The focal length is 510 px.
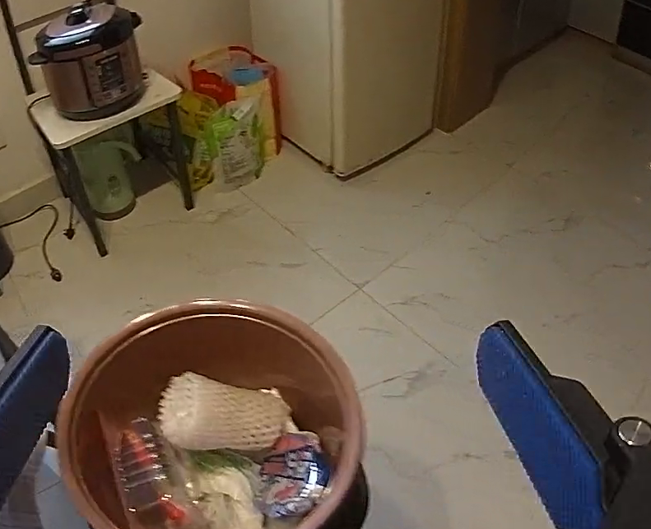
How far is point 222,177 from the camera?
5.300 ft

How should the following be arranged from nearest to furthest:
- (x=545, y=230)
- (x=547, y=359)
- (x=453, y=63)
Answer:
(x=547, y=359), (x=545, y=230), (x=453, y=63)

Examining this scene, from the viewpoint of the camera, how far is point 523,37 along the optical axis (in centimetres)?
219.8

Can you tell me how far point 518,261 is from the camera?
1.441 m

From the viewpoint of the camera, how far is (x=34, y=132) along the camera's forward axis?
1.437 m

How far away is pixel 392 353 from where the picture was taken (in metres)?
1.247

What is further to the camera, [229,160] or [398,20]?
[229,160]

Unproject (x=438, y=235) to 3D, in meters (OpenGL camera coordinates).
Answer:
(0.343, 0.081, -1.517)

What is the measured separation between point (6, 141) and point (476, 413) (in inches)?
62.93

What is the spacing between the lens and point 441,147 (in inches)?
71.11

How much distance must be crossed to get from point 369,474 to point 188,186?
3.327ft

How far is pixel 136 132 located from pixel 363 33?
2.591 ft

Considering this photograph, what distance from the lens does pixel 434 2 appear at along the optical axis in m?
1.443

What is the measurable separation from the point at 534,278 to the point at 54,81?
142.6 cm

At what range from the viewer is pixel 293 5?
53.76 inches

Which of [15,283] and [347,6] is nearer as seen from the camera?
[347,6]

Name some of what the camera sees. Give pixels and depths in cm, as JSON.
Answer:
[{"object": "brown bin", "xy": [106, 375], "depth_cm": 43.6}]

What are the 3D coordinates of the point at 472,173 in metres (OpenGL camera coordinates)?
(0.522, 0.306, -1.711)
